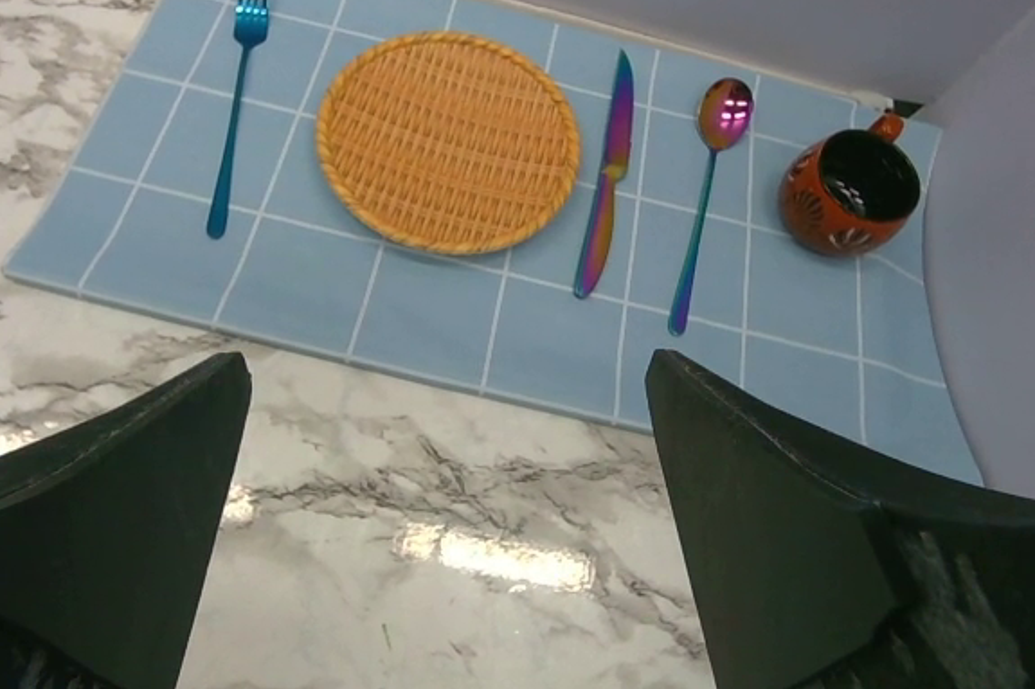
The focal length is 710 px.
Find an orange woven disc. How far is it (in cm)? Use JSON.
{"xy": [445, 137], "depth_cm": 49.2}
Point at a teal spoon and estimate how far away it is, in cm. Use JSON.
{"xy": [726, 108], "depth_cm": 51.6}
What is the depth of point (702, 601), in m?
0.12
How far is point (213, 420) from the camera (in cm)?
12.9
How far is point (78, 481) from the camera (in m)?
0.09
